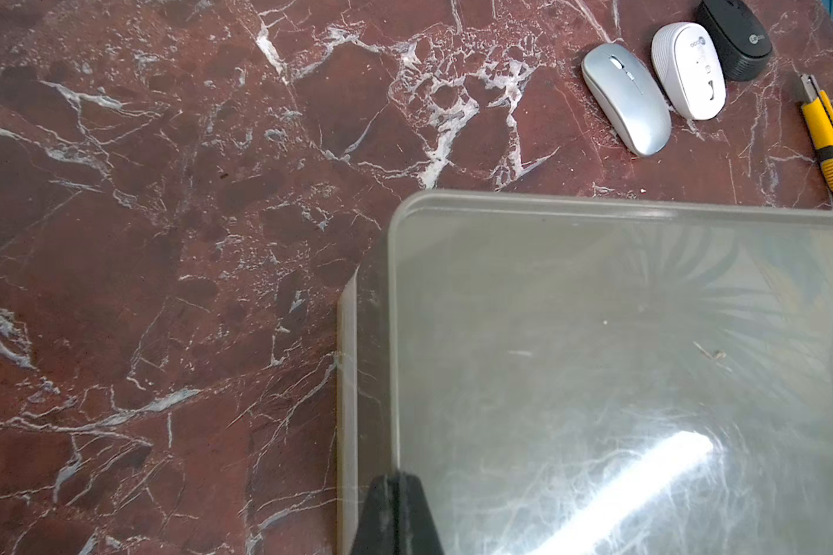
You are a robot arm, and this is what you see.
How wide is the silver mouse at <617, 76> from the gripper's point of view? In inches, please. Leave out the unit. 2.2
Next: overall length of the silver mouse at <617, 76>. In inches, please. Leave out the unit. 4.3
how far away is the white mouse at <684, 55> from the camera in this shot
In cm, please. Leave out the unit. 39.0
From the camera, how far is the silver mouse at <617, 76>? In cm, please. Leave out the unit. 37.5
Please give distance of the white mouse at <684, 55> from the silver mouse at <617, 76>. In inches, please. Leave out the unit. 3.2
